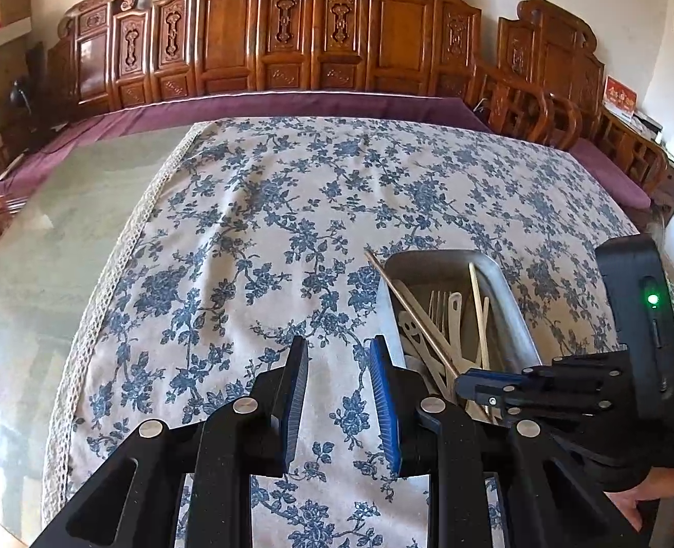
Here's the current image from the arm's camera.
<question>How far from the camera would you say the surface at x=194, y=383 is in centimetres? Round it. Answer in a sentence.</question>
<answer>That's 25 cm.</answer>
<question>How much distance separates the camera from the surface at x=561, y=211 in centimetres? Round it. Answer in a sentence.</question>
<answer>I'd estimate 47 cm.</answer>
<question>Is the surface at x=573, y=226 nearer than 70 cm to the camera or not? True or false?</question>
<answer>true</answer>
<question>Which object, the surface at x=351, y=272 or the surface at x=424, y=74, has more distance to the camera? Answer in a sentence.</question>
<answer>The surface at x=424, y=74, it's more distant.</answer>
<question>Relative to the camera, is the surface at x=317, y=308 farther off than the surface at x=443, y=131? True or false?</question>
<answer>false</answer>
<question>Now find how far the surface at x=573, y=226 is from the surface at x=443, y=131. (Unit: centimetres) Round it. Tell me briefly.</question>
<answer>About 35 cm.</answer>
